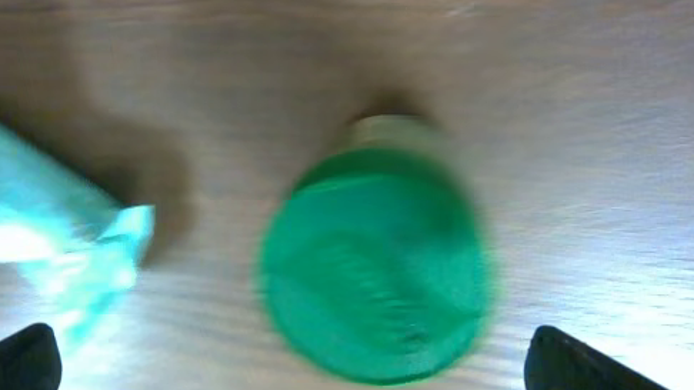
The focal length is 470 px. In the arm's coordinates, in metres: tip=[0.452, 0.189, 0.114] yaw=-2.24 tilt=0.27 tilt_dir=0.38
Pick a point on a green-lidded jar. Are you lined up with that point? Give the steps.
Green-lidded jar: pixel (374, 266)
Going straight down, the gripper lands at: (308, 295)
Gap right in the image ≈ 0.016 m
Gap up in the image ≈ 0.010 m
Image right, in the arm's axes = (cos(yaw), sin(yaw)) = (cos(-2.24), sin(-2.24)) = (-0.620, -0.784)
Image up, in the arm's axes = (-sin(yaw), cos(yaw)) = (0.784, -0.620)
Move = gap right × image right + gap up × image up = 0.016 × (-0.620, -0.784) + 0.010 × (0.784, -0.620) = (-0.002, -0.019) m
New position = tip + move = (0.452, 0.189) + (-0.002, -0.019) = (0.450, 0.170) m
Distance to move = √((-0.002)² + (-0.019)²) = 0.019 m
Lined up (within 0.02 m)? 0.019 < 0.02, so yes
